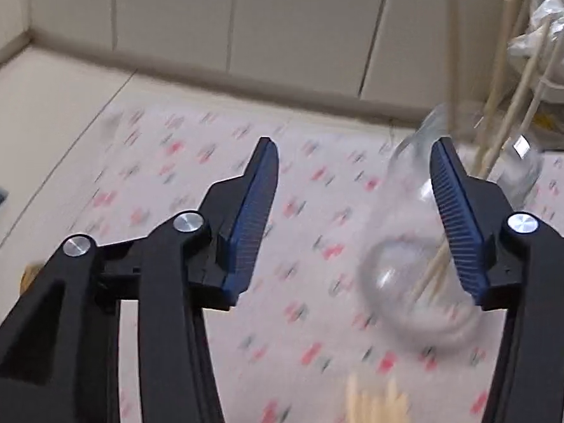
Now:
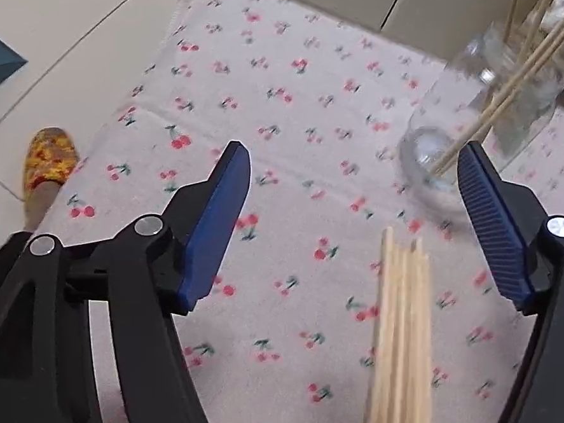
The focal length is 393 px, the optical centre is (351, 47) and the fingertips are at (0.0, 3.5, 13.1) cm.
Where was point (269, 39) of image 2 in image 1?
[193, 170]
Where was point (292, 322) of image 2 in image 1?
out of view
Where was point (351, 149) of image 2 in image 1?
[298, 288]
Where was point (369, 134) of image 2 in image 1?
[320, 263]
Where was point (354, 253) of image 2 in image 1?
[310, 413]
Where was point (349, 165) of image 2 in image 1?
[296, 308]
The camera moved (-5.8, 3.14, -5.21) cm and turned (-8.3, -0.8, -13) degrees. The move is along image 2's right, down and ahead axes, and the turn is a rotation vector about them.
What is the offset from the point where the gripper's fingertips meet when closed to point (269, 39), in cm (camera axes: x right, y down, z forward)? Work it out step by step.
Same point in image 1: (193, 170)
Lens distortion: too large to triangulate
Depth: about 33.1 cm
Right of the camera = (x - centre x) * depth / focal length = (269 - 351) * 33.1 / 393 = -6.9 cm
Down from the camera = (y - centre y) * depth / focal length = (39 - 47) * 33.1 / 393 = -0.7 cm
Offset = (right, down, depth) - fingertips = (-6.9, -0.7, 33.1) - (0.0, 3.5, 13.1) = (-6.9, -4.2, 20.0) cm
Between the fingers? no
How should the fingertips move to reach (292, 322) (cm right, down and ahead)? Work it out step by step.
Same point in image 1: out of view, so can't triangulate
Depth: about 16.0 cm
Right of the camera: about -2.9 cm
Down from the camera: about 13.8 cm
Offset = (right, down, depth) - fingertips = (-2.9, 13.8, 16.0) - (0.0, 3.5, 13.1) = (-2.9, 10.3, 2.9) cm
Between the fingers? no
